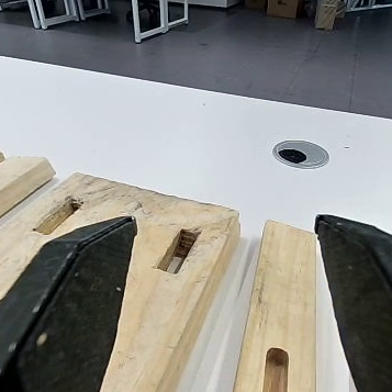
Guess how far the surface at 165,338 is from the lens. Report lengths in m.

0.158m.

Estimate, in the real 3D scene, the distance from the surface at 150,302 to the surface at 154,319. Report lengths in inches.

0.4in.

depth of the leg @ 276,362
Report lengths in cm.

15.9cm.

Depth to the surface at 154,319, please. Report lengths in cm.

16.6cm.

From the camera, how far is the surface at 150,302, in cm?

17.5cm.

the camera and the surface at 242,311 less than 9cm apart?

No.

